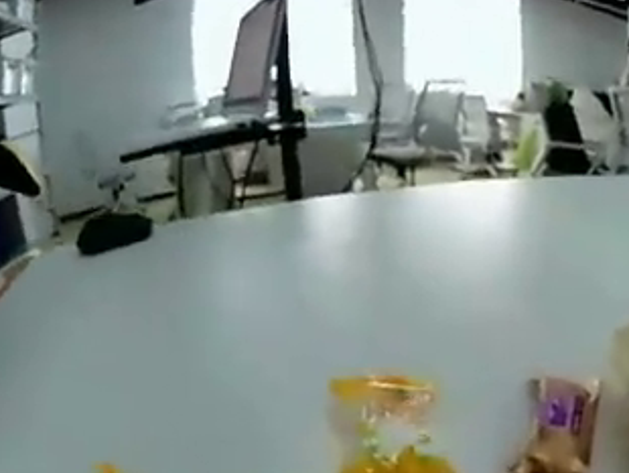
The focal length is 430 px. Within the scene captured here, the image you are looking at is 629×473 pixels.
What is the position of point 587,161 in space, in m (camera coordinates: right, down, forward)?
(1.412, -0.443, 1.917)

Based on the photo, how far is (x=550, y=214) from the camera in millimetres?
470

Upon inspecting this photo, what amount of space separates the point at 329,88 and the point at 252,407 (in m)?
4.748

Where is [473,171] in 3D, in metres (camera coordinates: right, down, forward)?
(1.643, -0.713, 4.257)

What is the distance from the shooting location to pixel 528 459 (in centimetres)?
13.0

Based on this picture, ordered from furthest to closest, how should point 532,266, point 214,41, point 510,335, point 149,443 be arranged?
1. point 214,41
2. point 532,266
3. point 510,335
4. point 149,443

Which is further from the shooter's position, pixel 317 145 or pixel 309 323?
pixel 317 145

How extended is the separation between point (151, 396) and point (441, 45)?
531.1 cm

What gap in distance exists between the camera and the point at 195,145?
0.653 meters

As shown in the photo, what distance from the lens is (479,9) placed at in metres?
4.611

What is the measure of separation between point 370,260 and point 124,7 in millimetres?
4676

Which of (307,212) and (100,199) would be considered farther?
(100,199)

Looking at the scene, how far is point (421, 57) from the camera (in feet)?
15.373

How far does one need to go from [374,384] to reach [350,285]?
0.482 feet

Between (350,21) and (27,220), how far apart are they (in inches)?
151.47

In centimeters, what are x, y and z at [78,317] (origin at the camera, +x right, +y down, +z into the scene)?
(-19.6, 5.9, 30.9)

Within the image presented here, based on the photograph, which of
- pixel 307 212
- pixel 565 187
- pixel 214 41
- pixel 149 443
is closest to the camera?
pixel 149 443

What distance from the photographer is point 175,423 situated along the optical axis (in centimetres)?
19.0

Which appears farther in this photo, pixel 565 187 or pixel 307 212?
pixel 565 187

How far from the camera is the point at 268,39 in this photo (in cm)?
68.0

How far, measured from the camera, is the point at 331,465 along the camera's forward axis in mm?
158

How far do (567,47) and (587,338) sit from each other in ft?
20.411

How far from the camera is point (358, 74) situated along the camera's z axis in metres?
4.631
